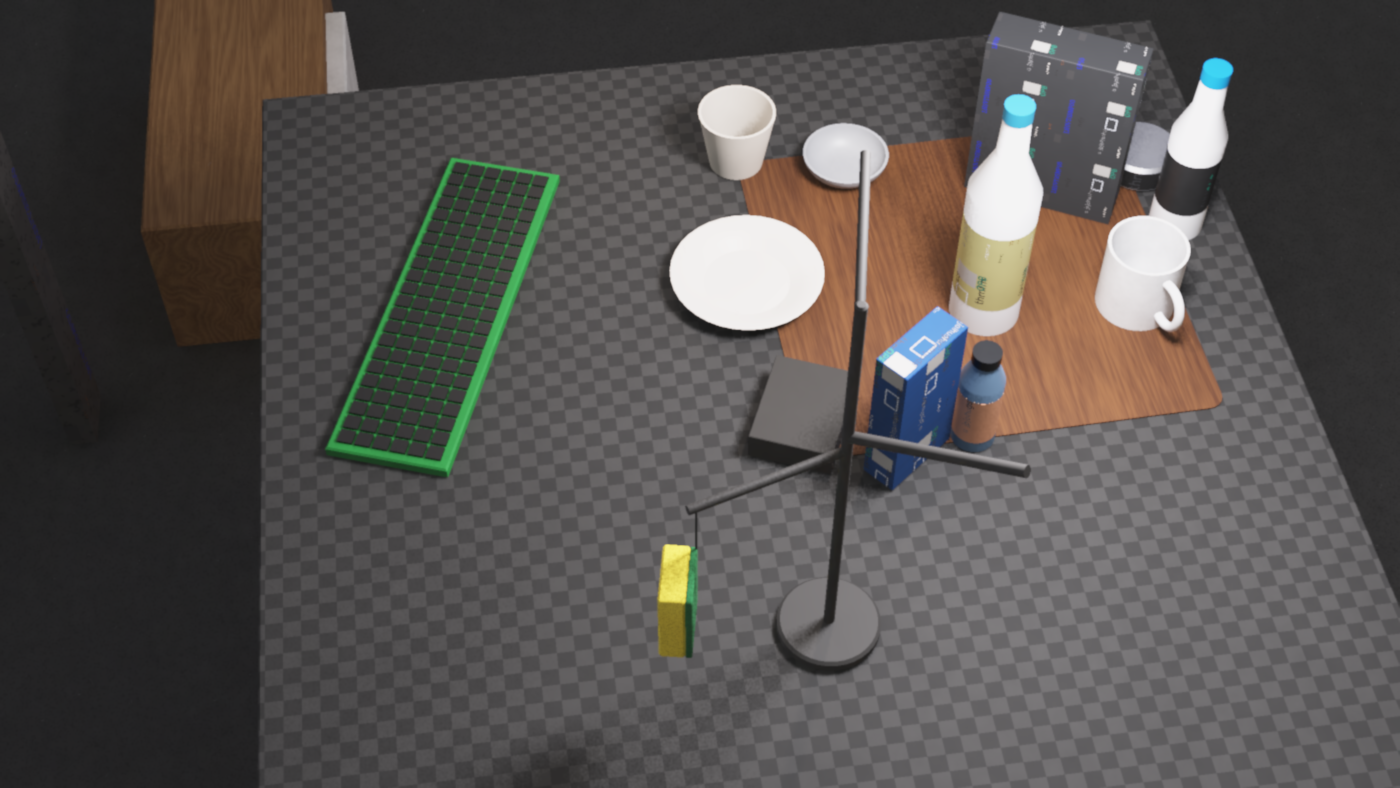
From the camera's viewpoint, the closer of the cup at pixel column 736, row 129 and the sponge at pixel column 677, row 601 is the sponge.
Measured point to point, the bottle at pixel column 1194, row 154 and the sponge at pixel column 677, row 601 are 0.84 m apart.
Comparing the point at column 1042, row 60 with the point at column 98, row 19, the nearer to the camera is the point at column 1042, row 60.
